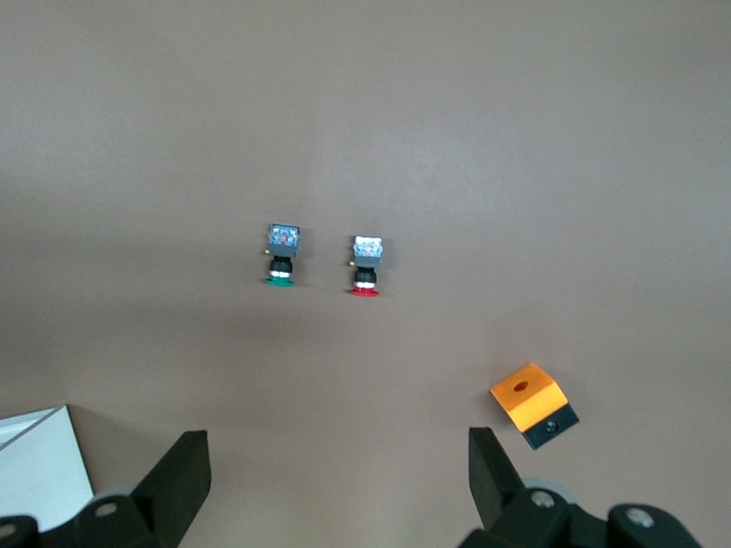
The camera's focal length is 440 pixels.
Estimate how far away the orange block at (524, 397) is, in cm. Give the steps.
Physical size ≈ 7.1 cm
Edges: (506, 410), (553, 379)
Apparent size = sqrt((553 - 506)^2 + (410 - 379)^2) = 56 px
Distance = focal length * physical size / apparent size = 440 * 7.1 / 56 = 55.8 cm
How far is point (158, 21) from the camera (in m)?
0.539
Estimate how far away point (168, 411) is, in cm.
61.7
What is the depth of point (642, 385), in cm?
63.5
